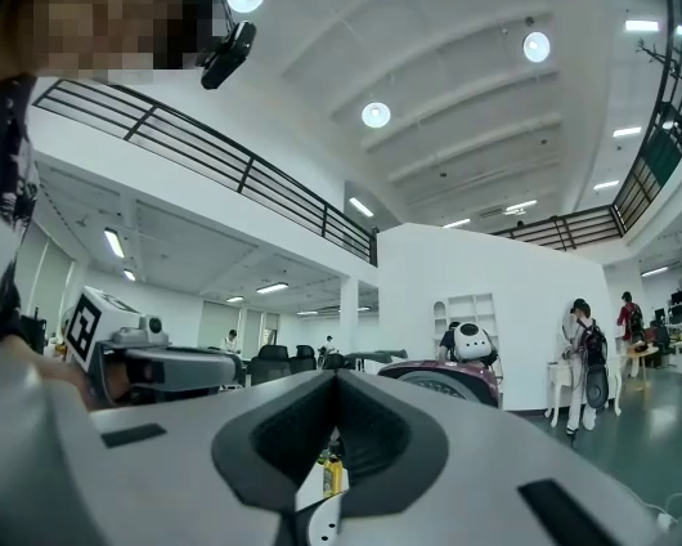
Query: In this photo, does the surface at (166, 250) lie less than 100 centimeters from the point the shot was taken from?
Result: no
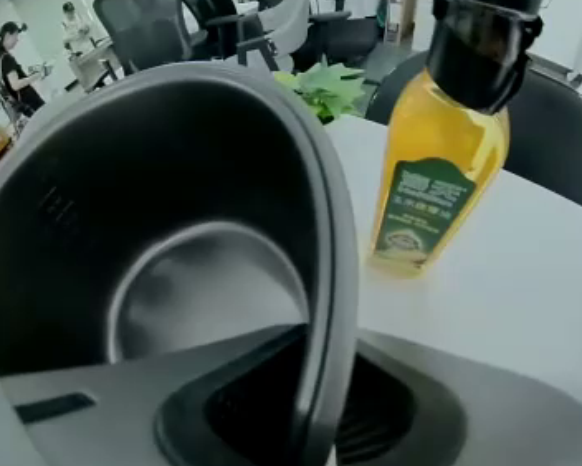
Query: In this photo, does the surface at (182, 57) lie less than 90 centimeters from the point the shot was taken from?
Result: no
